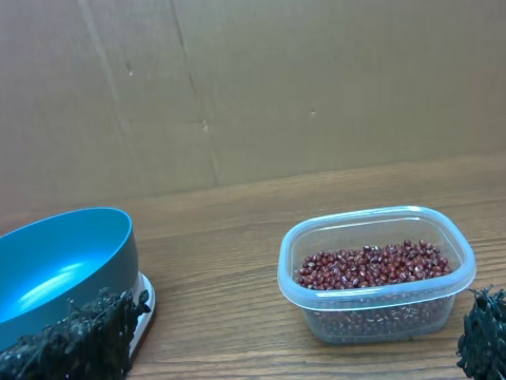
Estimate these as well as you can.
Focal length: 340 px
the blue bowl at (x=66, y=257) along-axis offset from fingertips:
0.235 m
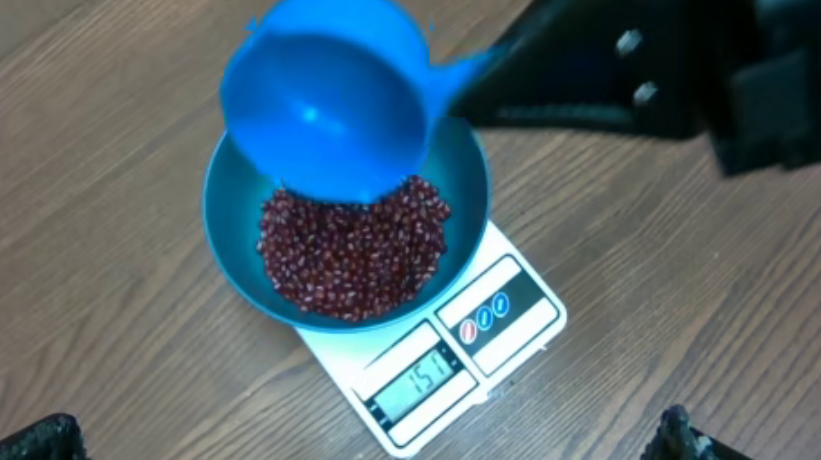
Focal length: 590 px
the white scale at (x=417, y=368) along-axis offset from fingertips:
0.240 m
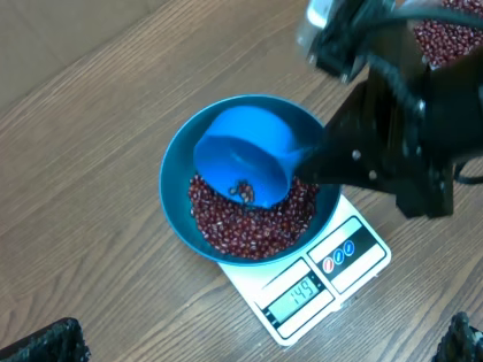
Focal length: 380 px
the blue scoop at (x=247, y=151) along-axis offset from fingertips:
0.215 m
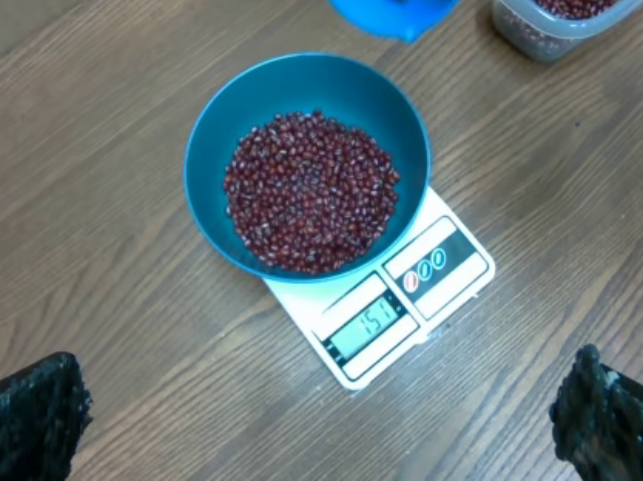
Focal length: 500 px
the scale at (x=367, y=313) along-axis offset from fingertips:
0.241 m
